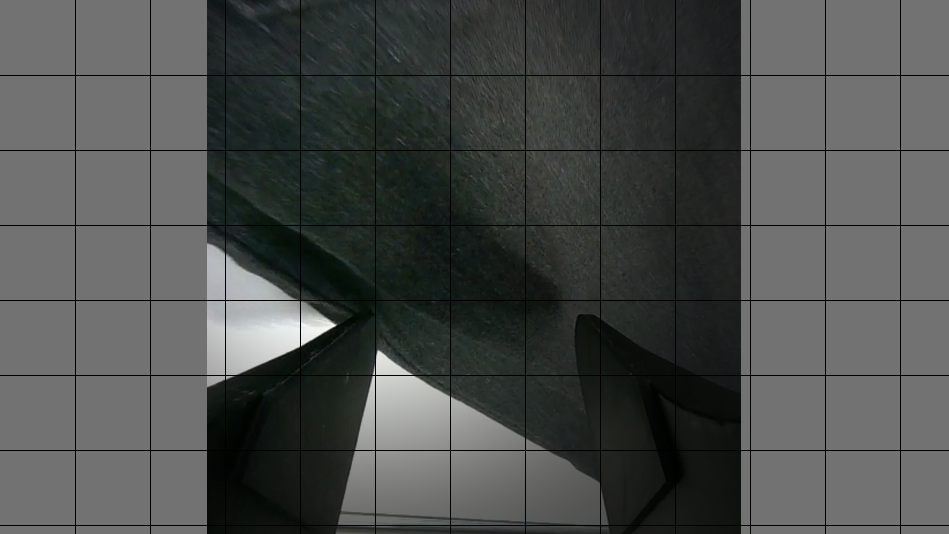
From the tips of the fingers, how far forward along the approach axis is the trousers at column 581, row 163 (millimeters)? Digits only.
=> 36
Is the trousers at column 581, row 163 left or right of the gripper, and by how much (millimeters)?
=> right by 35
